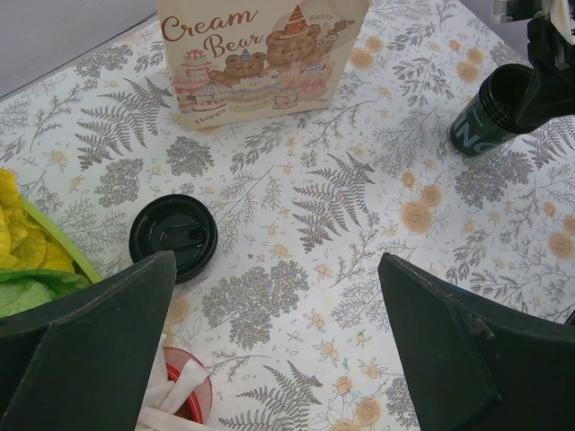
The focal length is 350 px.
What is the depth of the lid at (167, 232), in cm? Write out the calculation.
Real size ≈ 9.2 cm
Opposite edges: (136, 216), (212, 255)
Size in the image = √((212 − 136)² + (255 − 216)²) = 85 px
Distance from the camera = focal length × real size ÷ size in the image = 350 × 9.2 ÷ 85 = 37.9 cm
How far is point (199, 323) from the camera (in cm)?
40.5
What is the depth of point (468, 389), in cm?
8.0
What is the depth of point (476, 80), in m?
0.569
